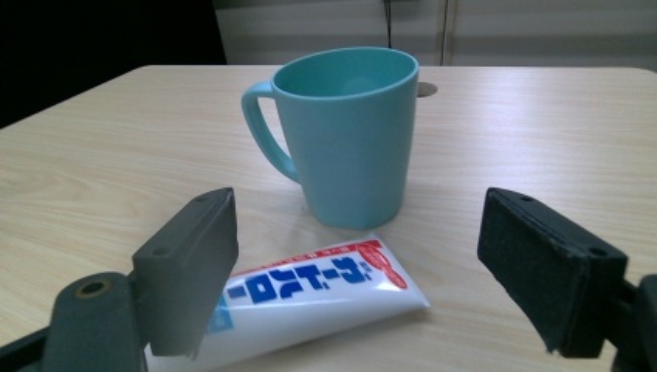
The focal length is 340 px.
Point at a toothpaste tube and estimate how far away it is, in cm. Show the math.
Location: (341, 287)
Opposite edges: (268, 265), (291, 344)
Size in pixels = sqrt((291 - 268)^2 + (344 - 265)^2) = 82 px
Real size: about 4.0 cm
Distance = focal length * real size / size in pixels = 340 * 4.0 / 82 = 16.6 cm
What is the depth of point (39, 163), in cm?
37.7
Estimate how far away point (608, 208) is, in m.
0.221
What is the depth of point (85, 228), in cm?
27.2
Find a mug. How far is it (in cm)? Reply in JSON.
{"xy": [354, 160], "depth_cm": 19.0}
